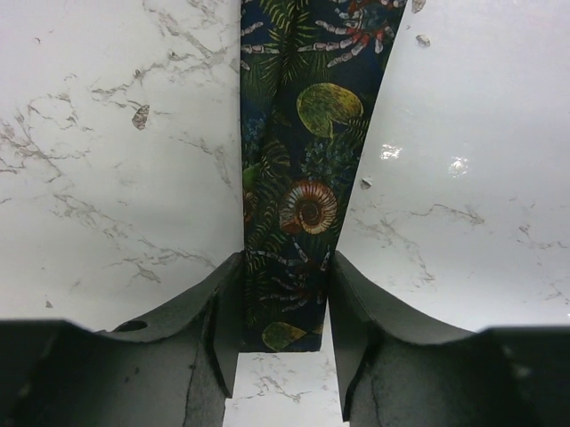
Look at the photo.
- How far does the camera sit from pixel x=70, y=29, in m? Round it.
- about 0.13 meters
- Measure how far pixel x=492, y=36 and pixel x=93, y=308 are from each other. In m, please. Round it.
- about 0.21 meters
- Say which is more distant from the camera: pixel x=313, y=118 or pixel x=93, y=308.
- pixel x=93, y=308
